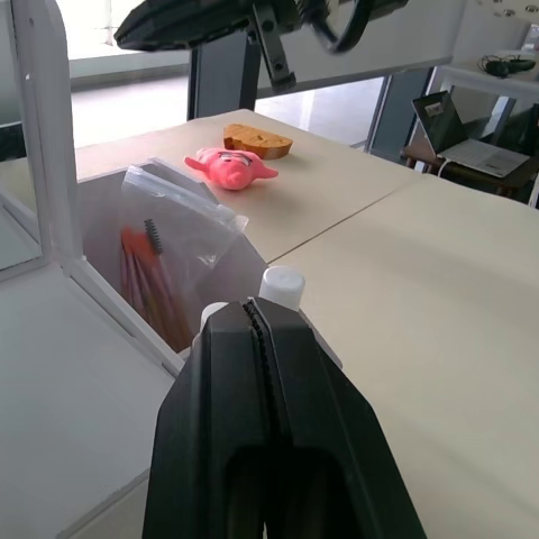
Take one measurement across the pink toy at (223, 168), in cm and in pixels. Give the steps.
True size ≈ 12.3 cm
Edge pixels: (186, 164), (276, 175)
Size in the image = √((276 - 186)² + (175 - 164)²) = 91 px
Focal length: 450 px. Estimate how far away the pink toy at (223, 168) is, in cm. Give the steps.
Distance from the camera = focal length × true size / size in the image = 450 × 12.3 / 91 = 60.8 cm
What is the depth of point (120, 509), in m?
0.143
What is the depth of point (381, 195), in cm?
61.9
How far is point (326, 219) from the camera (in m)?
0.550
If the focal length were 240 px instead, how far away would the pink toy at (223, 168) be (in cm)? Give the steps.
Distance from the camera = focal length × true size / size in the image = 240 × 12.3 / 91 = 32.4 cm
